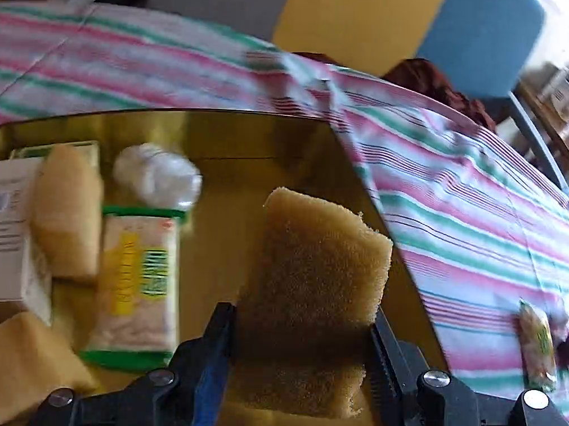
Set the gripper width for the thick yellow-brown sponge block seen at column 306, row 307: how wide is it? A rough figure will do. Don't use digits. Four centimetres.
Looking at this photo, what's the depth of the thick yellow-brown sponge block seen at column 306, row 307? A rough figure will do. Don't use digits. Ten centimetres.
